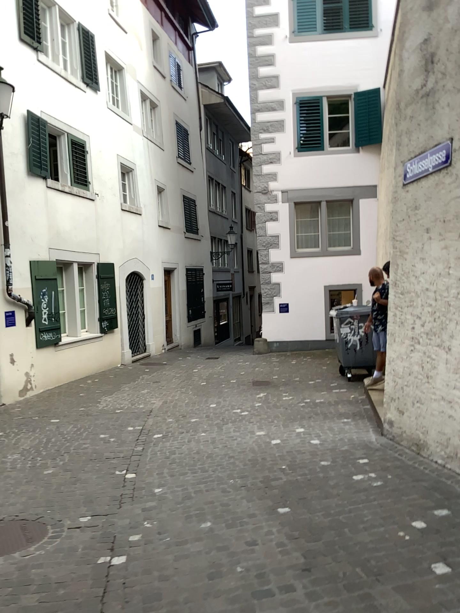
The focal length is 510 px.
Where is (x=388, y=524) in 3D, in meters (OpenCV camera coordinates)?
(1.03, 1.46, 3.31)

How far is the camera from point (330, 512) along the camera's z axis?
357 cm

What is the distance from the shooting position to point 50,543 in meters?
3.34

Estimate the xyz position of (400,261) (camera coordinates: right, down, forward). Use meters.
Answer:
(1.63, -0.37, 4.85)

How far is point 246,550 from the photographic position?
3.07m

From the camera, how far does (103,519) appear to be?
375 cm

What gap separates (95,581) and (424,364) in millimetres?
3157

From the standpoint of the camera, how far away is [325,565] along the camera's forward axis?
2.82 meters

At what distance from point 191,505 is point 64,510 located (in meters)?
0.99

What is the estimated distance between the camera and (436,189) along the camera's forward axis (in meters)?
4.39

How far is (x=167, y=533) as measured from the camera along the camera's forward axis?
3.42 metres

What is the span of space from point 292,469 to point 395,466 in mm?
905

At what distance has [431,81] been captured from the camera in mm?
4496

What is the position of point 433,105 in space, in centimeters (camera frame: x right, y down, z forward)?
(180, -171, 447)

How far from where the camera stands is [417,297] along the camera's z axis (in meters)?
4.66
